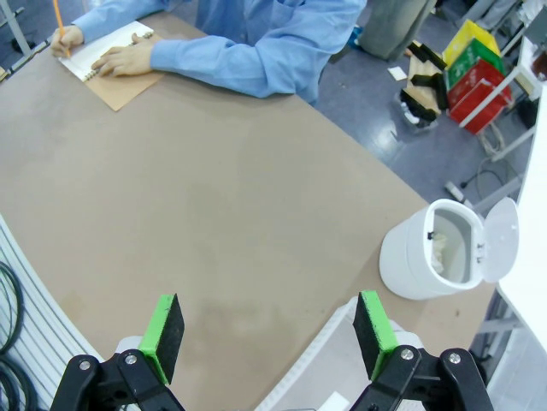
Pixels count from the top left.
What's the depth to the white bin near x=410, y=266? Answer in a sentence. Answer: The distance from the camera to the white bin near x=410, y=266 is 41.7 centimeters.
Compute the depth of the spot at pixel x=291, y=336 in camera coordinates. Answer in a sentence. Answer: From the lens, the spot at pixel x=291, y=336 is about 45.3 centimeters away.
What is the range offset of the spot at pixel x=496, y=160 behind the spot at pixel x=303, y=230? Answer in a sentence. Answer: In this image, the spot at pixel x=496, y=160 is behind the spot at pixel x=303, y=230 by roughly 136.8 centimeters.
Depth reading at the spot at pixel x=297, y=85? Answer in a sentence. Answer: The range from the camera to the spot at pixel x=297, y=85 is 59.3 centimeters.
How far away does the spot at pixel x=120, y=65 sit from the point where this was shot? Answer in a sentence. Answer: The range from the camera to the spot at pixel x=120, y=65 is 54.2 centimeters.
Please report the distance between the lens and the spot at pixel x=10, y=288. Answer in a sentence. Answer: Relative to the camera, the spot at pixel x=10, y=288 sits at a depth of 50.6 centimeters.
